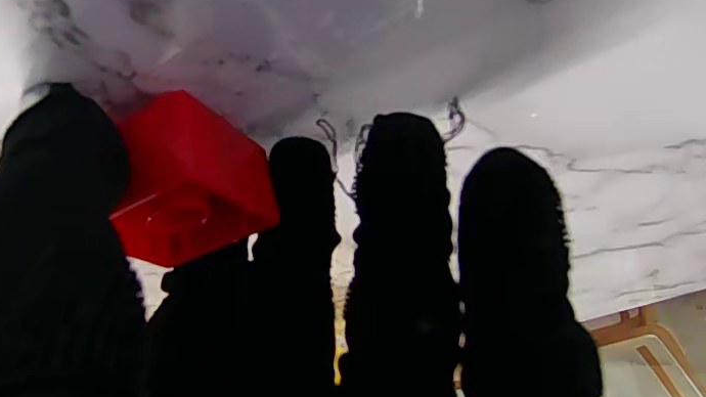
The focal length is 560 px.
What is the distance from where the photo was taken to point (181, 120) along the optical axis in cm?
10.1

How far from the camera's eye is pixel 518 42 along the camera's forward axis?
123 millimetres

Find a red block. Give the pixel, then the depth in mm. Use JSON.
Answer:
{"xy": [191, 180], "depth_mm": 96}

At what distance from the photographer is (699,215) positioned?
0.884 ft

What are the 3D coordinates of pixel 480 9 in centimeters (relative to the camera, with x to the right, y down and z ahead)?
(2.4, -3.6, 11.0)

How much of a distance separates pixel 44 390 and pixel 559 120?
14.1 cm

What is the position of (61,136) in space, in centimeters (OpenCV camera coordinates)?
(-4.4, -0.9, 7.9)

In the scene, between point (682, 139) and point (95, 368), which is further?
point (682, 139)

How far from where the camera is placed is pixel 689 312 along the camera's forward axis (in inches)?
30.19

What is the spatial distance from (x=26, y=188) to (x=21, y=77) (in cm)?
3.7

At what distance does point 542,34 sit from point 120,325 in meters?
0.10

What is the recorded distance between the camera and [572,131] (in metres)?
0.17

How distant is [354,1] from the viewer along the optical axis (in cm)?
10.0

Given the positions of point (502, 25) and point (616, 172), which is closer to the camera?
point (502, 25)

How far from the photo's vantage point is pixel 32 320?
0.196ft

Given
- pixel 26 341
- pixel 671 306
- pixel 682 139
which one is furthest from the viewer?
pixel 671 306

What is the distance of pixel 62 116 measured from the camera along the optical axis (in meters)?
0.08

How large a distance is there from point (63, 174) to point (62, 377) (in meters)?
0.03
